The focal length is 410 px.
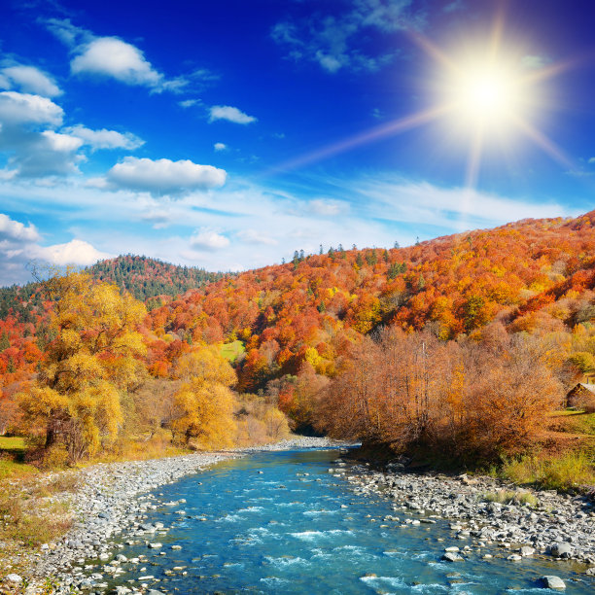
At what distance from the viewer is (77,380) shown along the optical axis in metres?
30.0

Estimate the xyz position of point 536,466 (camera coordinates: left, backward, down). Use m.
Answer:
(-14.80, -25.44, 10.46)

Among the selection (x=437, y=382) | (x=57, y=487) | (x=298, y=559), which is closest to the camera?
(x=298, y=559)

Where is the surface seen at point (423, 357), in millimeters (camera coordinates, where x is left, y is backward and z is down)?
(-12030, -39188, 5713)

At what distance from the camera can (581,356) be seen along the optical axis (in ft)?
181

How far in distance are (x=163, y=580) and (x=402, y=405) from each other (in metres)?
28.9

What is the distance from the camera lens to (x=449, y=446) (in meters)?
33.4

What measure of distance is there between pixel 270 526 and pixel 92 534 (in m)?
7.58

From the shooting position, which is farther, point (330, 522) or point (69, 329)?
point (69, 329)

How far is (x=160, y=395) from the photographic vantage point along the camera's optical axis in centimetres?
6128

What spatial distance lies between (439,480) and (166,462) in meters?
26.1

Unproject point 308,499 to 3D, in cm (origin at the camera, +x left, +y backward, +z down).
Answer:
(-67, -2473, 1217)

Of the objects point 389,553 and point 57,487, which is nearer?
point 389,553

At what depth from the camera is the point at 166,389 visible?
65.9 meters

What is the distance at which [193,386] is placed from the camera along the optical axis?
54.5 metres

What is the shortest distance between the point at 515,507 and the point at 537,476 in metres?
5.18

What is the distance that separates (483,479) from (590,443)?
22.1 ft

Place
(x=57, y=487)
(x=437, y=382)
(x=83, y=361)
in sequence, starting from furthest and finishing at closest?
1. (x=437, y=382)
2. (x=83, y=361)
3. (x=57, y=487)

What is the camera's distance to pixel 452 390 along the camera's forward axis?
3559 centimetres

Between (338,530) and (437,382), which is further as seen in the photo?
(437,382)

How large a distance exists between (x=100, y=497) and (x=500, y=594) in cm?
2057

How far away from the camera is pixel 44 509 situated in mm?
18703

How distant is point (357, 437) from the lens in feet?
145
